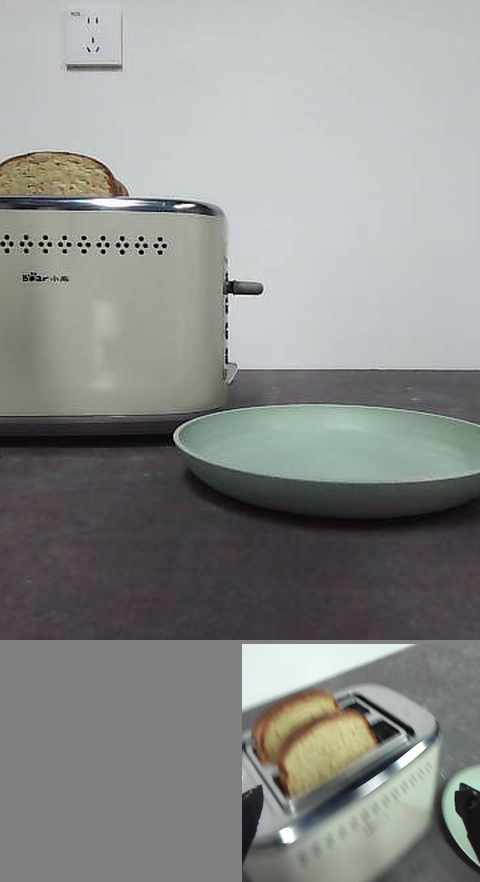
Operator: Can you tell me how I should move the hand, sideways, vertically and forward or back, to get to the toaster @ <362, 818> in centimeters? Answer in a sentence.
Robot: For the jaws to reach the toaster @ <362, 818>, they need to travel 0.2 centimetres to the right, 10.4 centimetres down and 12.2 centimetres forward.
